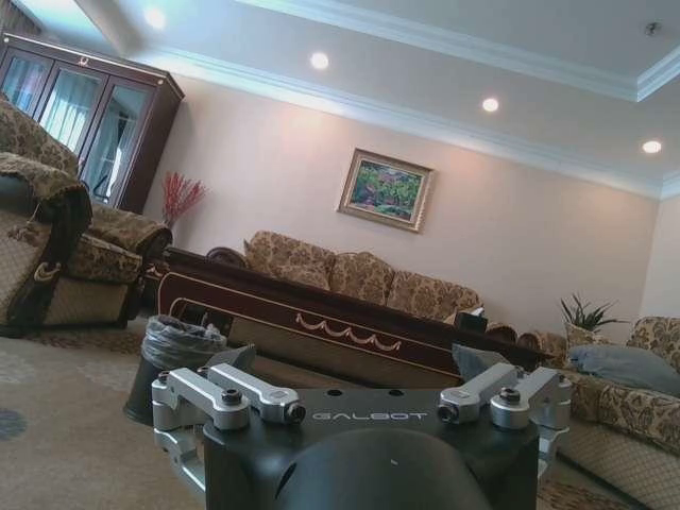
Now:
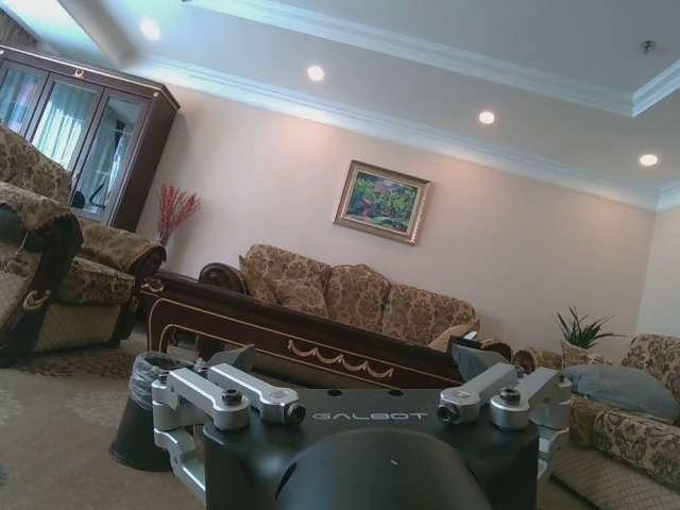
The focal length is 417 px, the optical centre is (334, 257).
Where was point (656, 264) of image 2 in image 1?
[659, 251]
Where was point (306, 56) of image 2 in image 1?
[310, 44]
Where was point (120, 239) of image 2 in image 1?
[127, 220]
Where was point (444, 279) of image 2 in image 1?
[448, 267]
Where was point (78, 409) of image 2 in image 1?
[89, 375]
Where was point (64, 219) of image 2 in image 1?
[74, 191]
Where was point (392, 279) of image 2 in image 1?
[396, 267]
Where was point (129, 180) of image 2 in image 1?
[134, 167]
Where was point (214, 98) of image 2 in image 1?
[218, 87]
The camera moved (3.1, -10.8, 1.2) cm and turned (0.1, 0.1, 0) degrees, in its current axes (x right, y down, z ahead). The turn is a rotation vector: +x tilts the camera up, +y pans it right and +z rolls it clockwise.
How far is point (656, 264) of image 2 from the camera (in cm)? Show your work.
Same point in image 1: (659, 251)
Lens distortion: small
With the camera's turn undone = (659, 251) rotated by (-0.1, -0.1, 0) degrees = (658, 252)
Disparity in y = 252 - 264 = -12 px
Pixels from centre = 252 - 257 = -5 px
Depth = (focal length * move down - pixels from centre * move ahead) / disparity = (417 * (-10.8) - (-5) * 1.2) / (-12) = (-4503.6 - (-6)) / (-12) = -4497.6 / (-12) = 374.8 cm
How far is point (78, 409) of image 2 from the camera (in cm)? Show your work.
Same point in image 1: (89, 375)
Lens distortion: small
With the camera's turn undone = (89, 375) rotated by (-0.1, -0.1, 0) degrees = (88, 376)
Disparity in y = 376 - 409 = -33 px
Pixels from centre = 376 - 257 = 119 px
Depth = (focal length * move down - pixels from centre * move ahead) / disparity = (417 * (-10.8) - 119 * 1.2) / (-33) = (-4503.6 - 142.8) / (-33) = -4646.4 / (-33) = 140.8 cm
